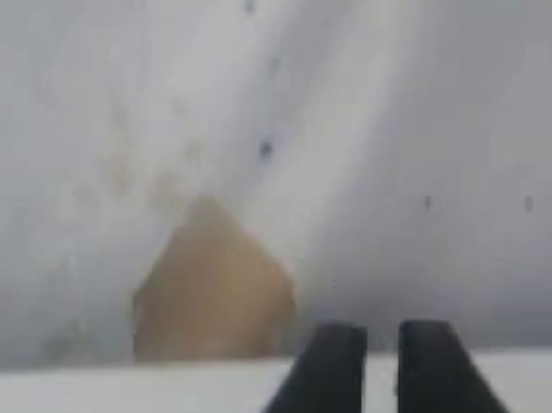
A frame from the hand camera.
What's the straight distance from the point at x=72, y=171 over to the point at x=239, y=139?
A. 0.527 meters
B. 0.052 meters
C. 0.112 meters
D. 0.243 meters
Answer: C
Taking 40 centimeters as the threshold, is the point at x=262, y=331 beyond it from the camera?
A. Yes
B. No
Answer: A
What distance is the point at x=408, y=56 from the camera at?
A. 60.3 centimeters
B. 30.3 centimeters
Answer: A
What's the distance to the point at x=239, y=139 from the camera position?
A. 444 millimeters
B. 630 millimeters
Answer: B
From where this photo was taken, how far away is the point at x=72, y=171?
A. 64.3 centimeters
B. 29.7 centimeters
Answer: A
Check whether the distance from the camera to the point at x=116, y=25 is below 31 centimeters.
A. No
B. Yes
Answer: A
